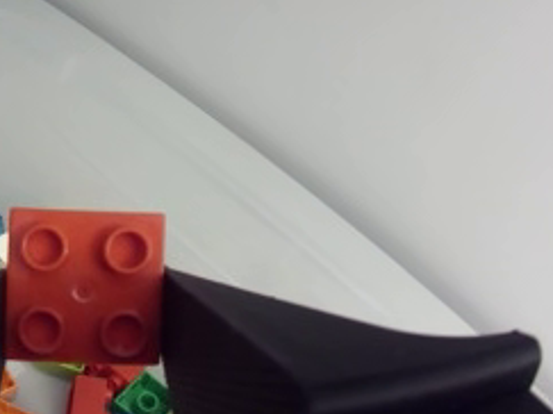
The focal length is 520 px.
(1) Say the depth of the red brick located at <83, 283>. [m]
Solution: Depth: 0.09 m.
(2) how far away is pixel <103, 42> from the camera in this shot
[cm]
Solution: Its depth is about 54 cm.
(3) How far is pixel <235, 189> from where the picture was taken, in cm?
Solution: About 23 cm.
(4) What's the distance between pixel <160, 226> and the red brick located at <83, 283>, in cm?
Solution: Around 2 cm.
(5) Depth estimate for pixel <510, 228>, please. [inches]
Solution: The camera is 17 in from pixel <510, 228>.
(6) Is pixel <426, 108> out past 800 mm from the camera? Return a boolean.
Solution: false
